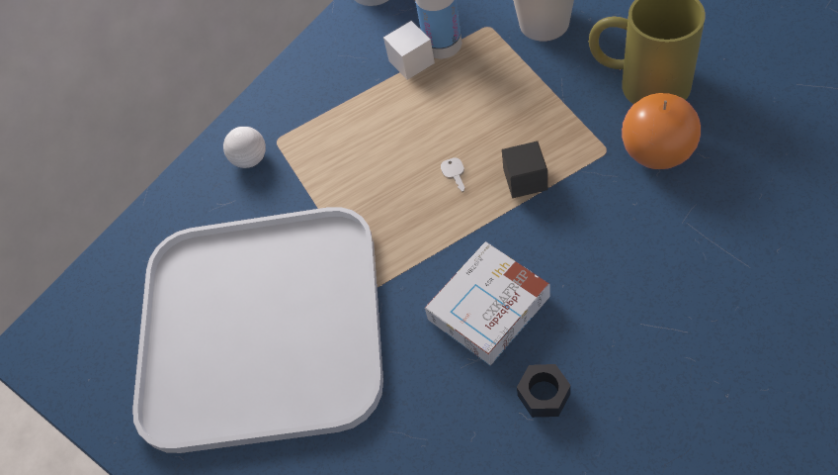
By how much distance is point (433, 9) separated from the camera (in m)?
0.882

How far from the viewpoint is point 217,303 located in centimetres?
81.4

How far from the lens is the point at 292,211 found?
863 mm

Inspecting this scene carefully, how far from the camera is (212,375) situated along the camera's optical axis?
2.542 ft

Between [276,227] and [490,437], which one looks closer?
[490,437]

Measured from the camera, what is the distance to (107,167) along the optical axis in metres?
1.228

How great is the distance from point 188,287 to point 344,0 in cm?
40.0

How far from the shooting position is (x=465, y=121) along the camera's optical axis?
89.2cm

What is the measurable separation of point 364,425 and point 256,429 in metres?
0.094

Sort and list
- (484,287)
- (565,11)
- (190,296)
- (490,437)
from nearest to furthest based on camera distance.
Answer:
(490,437)
(484,287)
(190,296)
(565,11)

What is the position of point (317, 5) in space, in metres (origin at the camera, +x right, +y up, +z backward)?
(-0.171, 0.391, -1.447)

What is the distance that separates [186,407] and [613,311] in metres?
0.388

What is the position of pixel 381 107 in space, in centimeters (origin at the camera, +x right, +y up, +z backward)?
(-4.0, 13.9, -91.8)

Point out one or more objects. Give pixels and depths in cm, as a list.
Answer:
- block [525,169]: 80.6 cm
- nut [548,376]: 72.0 cm

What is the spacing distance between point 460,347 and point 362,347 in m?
0.088

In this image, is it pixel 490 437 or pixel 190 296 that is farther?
pixel 190 296

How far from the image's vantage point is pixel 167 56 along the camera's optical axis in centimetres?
122.5

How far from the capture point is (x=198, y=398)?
0.765 metres
